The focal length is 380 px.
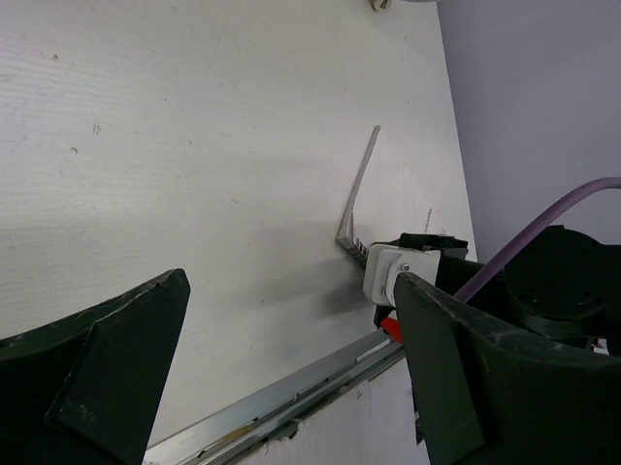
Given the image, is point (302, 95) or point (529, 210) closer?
point (302, 95)

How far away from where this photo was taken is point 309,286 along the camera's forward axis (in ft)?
1.19

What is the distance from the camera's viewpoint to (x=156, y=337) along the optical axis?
0.399ft

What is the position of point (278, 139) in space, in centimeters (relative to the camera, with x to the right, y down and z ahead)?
(-2.2, -9.0, 35.4)

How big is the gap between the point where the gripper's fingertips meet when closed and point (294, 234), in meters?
0.21

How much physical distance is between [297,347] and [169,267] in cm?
14.3

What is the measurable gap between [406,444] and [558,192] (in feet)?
1.72

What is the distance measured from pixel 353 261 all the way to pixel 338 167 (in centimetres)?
10.5

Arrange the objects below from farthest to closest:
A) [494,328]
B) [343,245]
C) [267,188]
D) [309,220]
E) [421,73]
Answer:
[421,73] → [343,245] → [309,220] → [267,188] → [494,328]

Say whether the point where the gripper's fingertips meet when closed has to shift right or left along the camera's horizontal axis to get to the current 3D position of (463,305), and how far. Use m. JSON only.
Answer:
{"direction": "right", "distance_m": 0.050}

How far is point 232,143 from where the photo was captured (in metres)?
0.31

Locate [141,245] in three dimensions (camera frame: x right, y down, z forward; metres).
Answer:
(-0.106, 0.006, 0.249)

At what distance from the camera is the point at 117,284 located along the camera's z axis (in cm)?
23.5

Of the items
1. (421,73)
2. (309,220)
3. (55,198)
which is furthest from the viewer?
(421,73)

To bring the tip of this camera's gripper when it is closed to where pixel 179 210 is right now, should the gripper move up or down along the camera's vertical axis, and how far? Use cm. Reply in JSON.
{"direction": "up", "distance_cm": 3.5}

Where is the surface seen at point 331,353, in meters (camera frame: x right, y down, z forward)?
(0.028, 0.116, 0.377)

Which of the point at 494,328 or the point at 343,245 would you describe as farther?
the point at 343,245

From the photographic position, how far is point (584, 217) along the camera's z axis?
66.0cm

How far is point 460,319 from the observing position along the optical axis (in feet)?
0.31

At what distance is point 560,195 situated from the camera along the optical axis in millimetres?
680

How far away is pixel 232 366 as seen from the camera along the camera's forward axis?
11.45 inches

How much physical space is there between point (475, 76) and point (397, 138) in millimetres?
355

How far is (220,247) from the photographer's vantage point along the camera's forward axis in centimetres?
29.5

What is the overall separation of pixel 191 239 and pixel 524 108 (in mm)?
693

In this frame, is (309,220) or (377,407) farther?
(377,407)

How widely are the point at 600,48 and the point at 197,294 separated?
2.472ft

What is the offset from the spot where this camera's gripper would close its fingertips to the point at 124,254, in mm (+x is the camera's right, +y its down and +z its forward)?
(-108, -5, 91)
